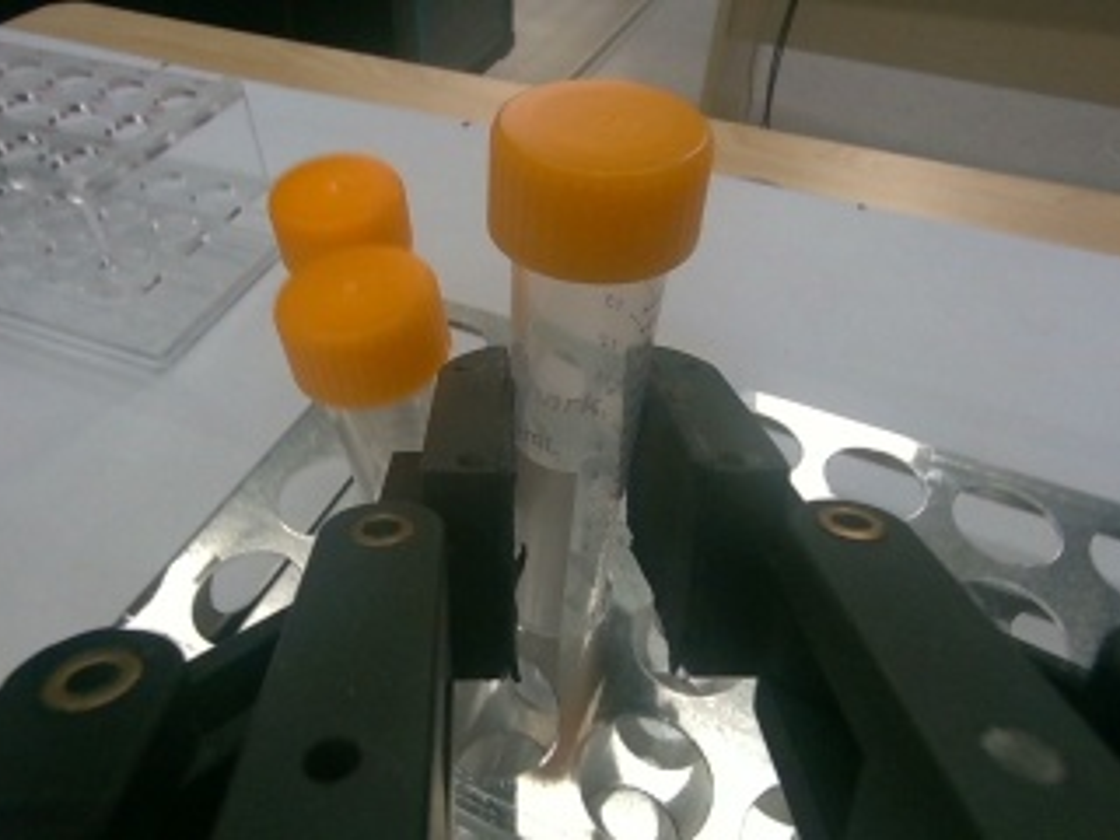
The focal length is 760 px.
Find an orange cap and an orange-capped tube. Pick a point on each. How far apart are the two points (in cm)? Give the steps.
Orange cap: pixel (362, 313), depth ≈ 9.1 cm
Orange-capped tube: pixel (334, 201), depth ≈ 11.2 cm
Offset across the image ≈ 2.1 cm
Depth offset = 11.2 - 9.1 = 2.1 cm
Straight-line distance = √(offset across the image² + depth offset²) = √(2.1² + 2.1²) = 3.0 cm
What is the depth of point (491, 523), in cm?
7.7
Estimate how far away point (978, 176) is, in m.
0.410
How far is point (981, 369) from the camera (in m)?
0.275
